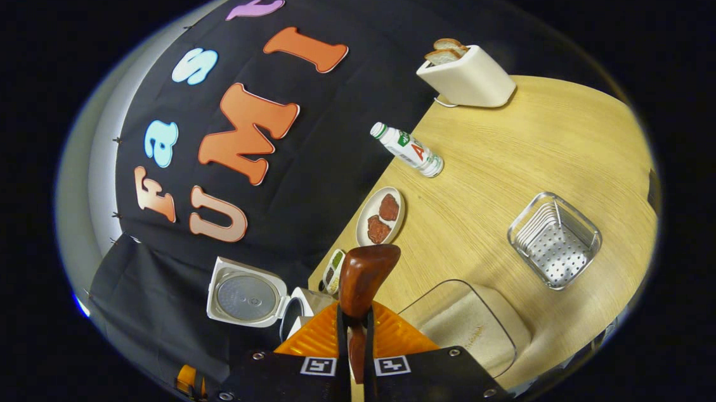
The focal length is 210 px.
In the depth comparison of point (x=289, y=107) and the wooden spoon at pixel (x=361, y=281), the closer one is the wooden spoon at pixel (x=361, y=281).
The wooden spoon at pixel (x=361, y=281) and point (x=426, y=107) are 82.1 centimeters apart.
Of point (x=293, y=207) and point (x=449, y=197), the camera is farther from point (x=293, y=207).
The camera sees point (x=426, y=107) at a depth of 70.1 centimeters.
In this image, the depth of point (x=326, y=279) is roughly 71.3 centimeters.
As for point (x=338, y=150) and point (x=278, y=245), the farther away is point (x=278, y=245).
